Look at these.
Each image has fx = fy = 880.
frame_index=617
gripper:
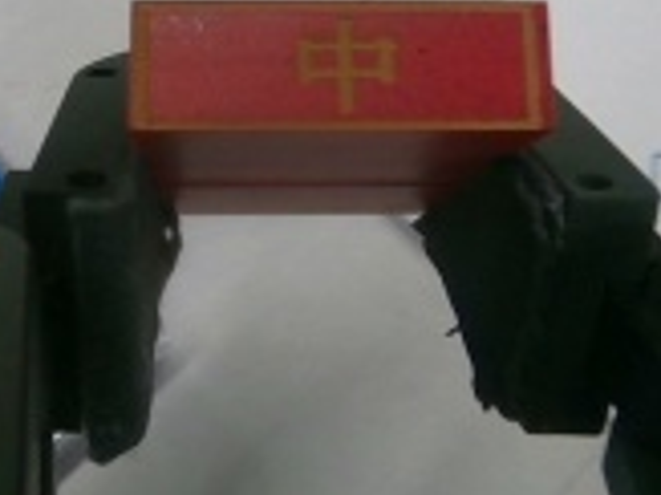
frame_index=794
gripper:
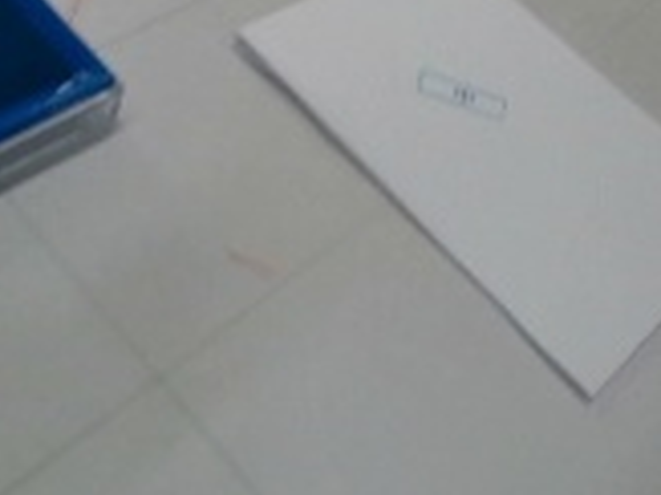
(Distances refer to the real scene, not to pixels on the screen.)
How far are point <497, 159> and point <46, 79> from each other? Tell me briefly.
The distance is about 0.139 m.

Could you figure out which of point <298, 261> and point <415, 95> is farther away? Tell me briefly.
Point <415, 95> is the more distant one.

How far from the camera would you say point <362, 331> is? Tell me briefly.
About 0.236 m from the camera.

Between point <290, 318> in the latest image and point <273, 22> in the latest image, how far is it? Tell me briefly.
It's about 0.105 m.

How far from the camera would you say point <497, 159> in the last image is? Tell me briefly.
0.282 m from the camera.

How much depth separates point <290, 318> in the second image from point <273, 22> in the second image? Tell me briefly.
The gap is 0.051 m.

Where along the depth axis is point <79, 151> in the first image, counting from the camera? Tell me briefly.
0.083 m or so.

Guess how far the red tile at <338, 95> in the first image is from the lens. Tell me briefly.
Its depth is about 0.078 m.

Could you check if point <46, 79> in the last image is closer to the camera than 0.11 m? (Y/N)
N.

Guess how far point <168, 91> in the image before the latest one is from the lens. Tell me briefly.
Around 0.077 m.

